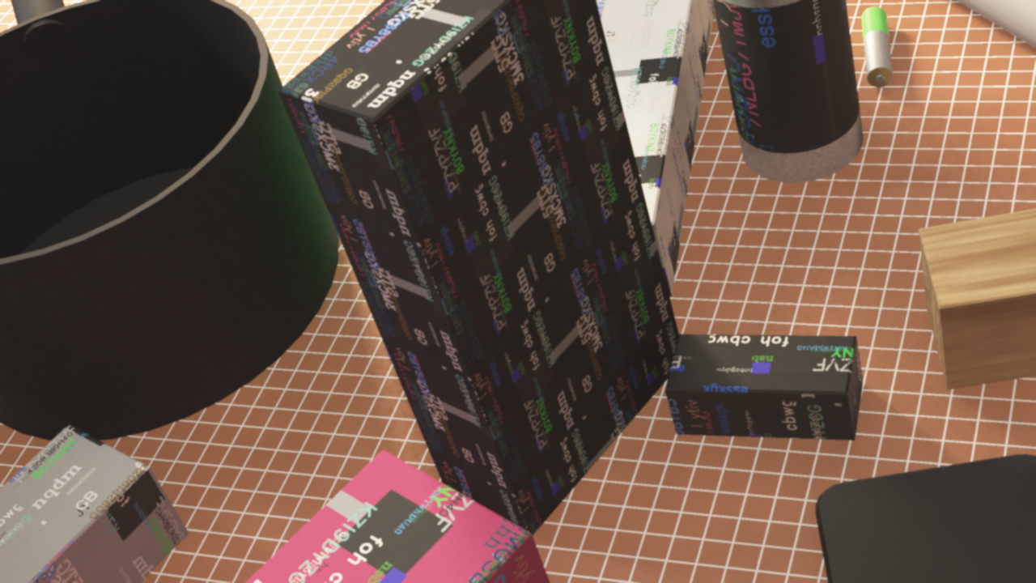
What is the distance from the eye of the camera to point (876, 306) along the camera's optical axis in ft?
1.905

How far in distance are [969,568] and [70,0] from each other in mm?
614

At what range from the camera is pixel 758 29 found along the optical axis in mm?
593

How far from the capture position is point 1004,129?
0.633 m

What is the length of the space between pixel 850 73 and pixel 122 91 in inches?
12.40

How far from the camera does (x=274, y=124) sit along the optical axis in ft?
2.019

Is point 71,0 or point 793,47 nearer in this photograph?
point 793,47

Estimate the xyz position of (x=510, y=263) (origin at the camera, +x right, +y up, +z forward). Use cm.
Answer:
(-0.2, 0.8, 48.8)

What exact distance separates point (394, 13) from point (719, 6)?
179mm

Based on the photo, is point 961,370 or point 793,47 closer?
point 961,370

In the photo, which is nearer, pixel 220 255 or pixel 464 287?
pixel 464 287

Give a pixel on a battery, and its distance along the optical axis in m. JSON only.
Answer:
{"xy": [876, 47], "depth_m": 0.673}

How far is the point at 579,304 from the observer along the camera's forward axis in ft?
1.715

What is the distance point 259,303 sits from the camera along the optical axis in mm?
620

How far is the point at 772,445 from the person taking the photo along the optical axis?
0.546 metres

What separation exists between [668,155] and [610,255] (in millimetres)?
101

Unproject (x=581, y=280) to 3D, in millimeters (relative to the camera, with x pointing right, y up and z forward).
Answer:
(20, 3, 519)

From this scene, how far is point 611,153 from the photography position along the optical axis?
512 millimetres
